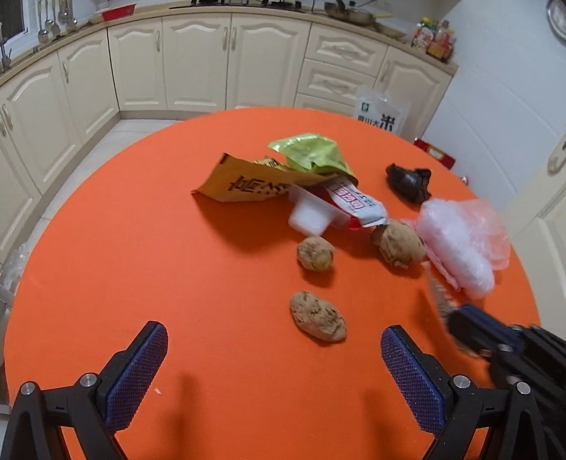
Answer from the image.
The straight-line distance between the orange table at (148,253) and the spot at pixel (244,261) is 0.084 meters.
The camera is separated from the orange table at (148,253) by 0.206 meters.
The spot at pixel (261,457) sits 0.126 meters from the camera.
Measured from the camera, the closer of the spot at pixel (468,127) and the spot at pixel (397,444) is the spot at pixel (397,444).
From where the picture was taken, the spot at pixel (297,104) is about 1.367 meters away.
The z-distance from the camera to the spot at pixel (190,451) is 0.119 meters.
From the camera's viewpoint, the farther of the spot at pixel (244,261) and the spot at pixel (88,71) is the spot at pixel (88,71).
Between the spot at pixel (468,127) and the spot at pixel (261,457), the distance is 1.430 meters.
